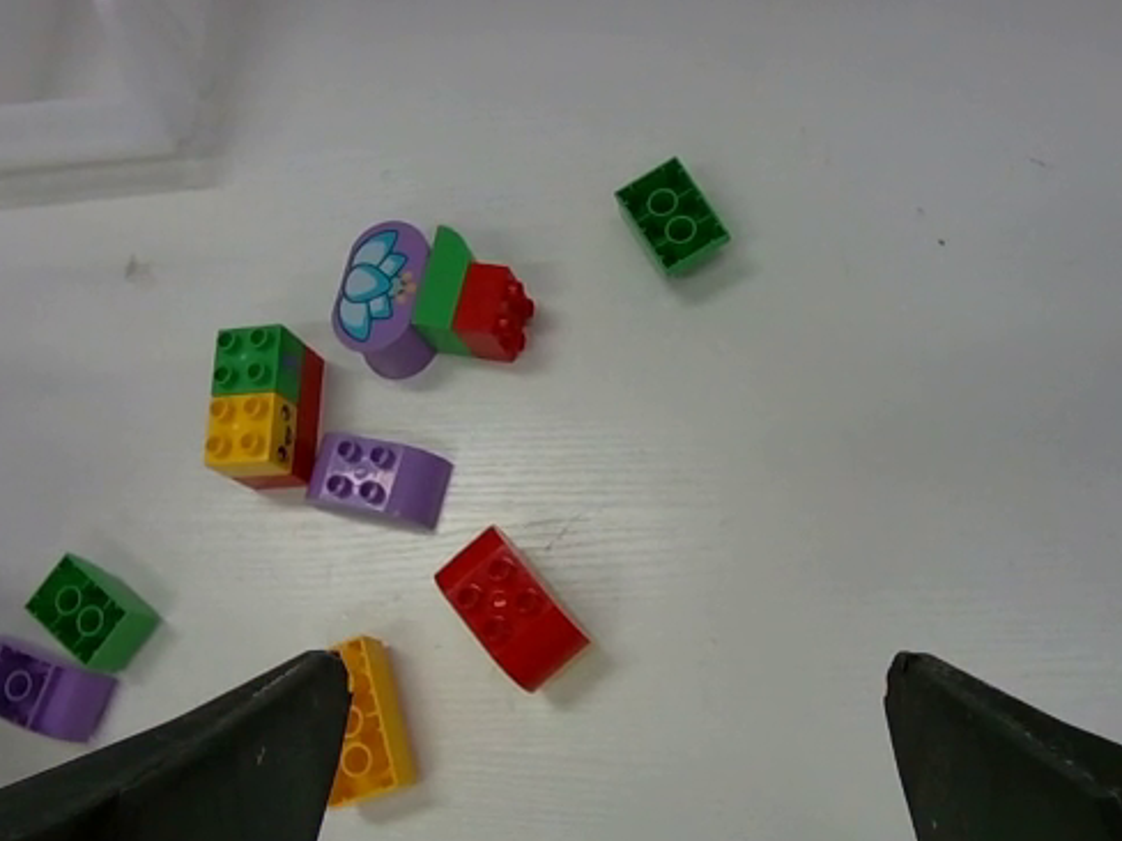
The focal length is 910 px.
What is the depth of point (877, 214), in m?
0.390
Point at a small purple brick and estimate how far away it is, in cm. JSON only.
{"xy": [366, 474], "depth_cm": 38.8}
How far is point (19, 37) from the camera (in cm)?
47.9
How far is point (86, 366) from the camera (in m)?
0.454
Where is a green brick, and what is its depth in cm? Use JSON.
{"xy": [95, 616], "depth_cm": 40.1}
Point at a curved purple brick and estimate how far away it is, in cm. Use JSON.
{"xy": [385, 263], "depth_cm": 39.5}
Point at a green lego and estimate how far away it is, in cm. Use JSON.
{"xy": [667, 205], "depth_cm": 39.9}
